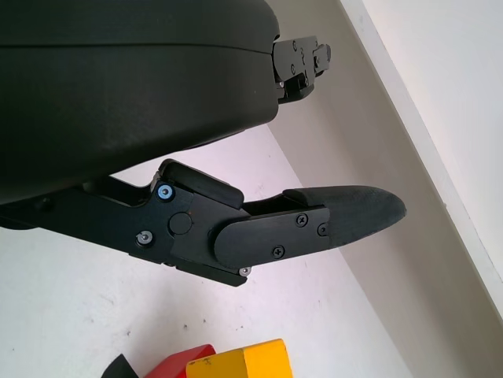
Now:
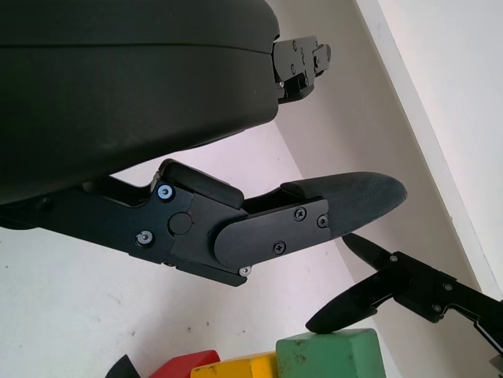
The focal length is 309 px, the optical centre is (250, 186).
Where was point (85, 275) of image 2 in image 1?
[77, 277]
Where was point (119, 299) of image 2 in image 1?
[112, 299]
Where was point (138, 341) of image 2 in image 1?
[134, 340]
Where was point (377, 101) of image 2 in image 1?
[366, 91]
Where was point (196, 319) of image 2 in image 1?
[193, 316]
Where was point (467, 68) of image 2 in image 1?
[453, 54]
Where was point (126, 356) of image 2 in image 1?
[121, 355]
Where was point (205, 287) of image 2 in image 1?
[200, 284]
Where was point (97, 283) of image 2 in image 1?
[89, 285]
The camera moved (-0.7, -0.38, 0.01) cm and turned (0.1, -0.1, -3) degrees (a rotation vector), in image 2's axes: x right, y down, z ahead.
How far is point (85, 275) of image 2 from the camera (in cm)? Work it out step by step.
In image 1: (77, 277)
Lens distortion: small
Without the rotation = (77, 277) rotated by (-0.1, 0.1, 3) degrees = (73, 268)
Shift in x = 73 − 85 = -12 px
Pixels from centre = 73 − 250 = -177 px
Depth = (focal length × move right − pixels from centre × move ahead) / shift = (309 × (-0.7) − (-177) × 0.01) / (-12) = (-216.3 − (-1.77)) / (-12) = -214.53 / (-12) = 17.9 cm
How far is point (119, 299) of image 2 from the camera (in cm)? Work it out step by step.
In image 1: (112, 299)
Lens distortion: small
Without the rotation = (112, 299) rotated by (-0.1, 0.1, 3) degrees = (107, 292)
Shift in x = 107 − 119 = -12 px
Pixels from centre = 107 − 250 = -143 px
Depth = (focal length × move right − pixels from centre × move ahead) / shift = (309 × (-0.7) − (-143) × 0.01) / (-12) = (-216.3 − (-1.43)) / (-12) = -214.87 / (-12) = 17.9 cm
